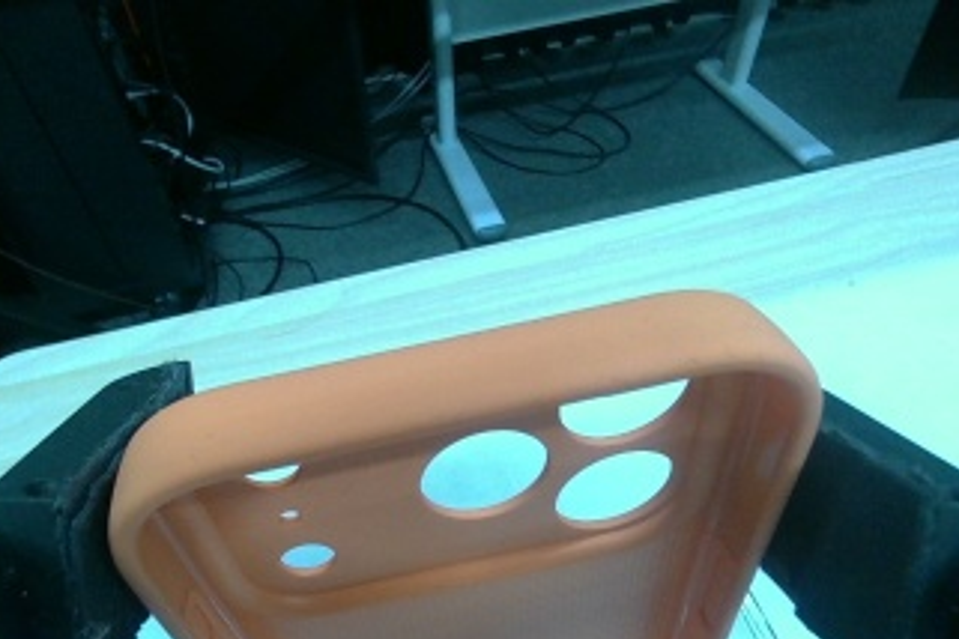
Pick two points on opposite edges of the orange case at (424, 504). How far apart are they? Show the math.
Actual size: about 7.7 cm
Endpoints: (115, 504), (784, 504)
Apparent size = 784 - 115 = 669 px
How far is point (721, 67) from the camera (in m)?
1.654
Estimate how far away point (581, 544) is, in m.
0.090
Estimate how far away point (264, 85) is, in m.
1.286
